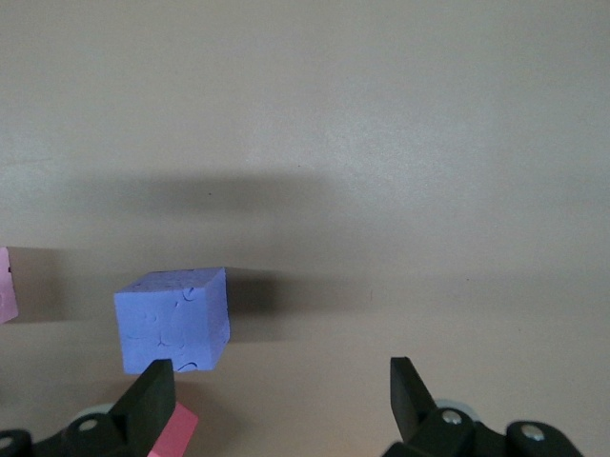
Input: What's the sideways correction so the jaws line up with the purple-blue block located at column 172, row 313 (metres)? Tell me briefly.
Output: Roughly 0.079 meters left for the purple-blue block located at column 172, row 313.
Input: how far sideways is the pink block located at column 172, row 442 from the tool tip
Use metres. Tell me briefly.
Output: Best guess: 0.091 meters left.
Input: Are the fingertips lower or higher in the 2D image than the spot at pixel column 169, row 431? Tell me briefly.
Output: The fingertips are higher in the 2D image.
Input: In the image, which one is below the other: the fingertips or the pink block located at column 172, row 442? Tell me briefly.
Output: The pink block located at column 172, row 442 appears below the fingertips in the image.
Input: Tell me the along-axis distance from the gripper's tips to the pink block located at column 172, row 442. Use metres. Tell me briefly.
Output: 0.105 meters in the pointing direction.
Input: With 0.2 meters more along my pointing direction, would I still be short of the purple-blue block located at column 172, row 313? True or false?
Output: False.
